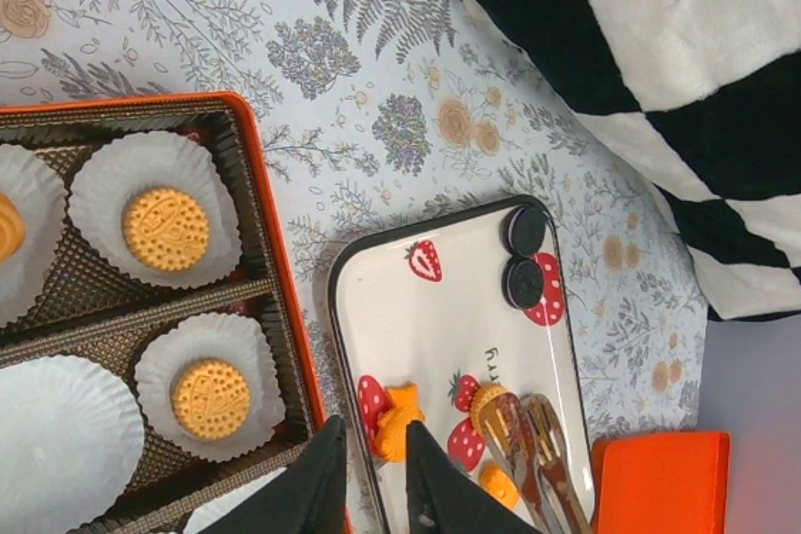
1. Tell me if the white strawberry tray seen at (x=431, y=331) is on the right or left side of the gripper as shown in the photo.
right
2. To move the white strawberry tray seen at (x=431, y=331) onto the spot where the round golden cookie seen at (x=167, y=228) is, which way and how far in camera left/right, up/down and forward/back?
left: 0.162 meters, up: 0.054 meters, back: 0.154 meters
